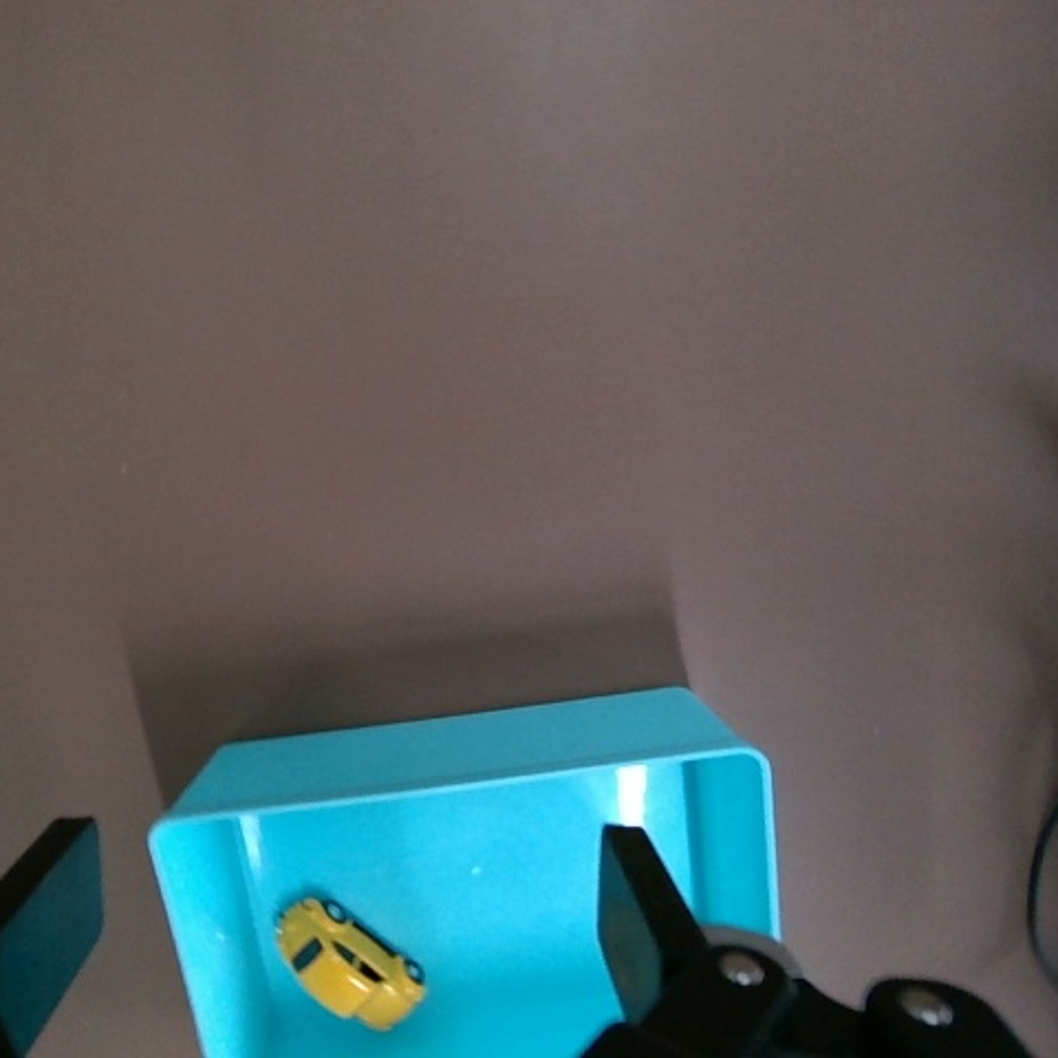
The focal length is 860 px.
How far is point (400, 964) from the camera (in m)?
0.556
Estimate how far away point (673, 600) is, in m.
0.513
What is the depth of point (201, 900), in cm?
48.7
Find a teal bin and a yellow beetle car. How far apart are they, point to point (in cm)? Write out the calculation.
Teal bin: at (448, 827), depth: about 55.1 cm
Yellow beetle car: at (347, 968), depth: about 53.5 cm
Gap in the image plane: about 10.6 cm
Depth gap = 55.1 - 53.5 = 1.6 cm
Straight-line distance = sqrt(gap in the image plane^2 + depth gap^2) = sqrt(10.6^2 + 1.6^2) = 10.7 cm
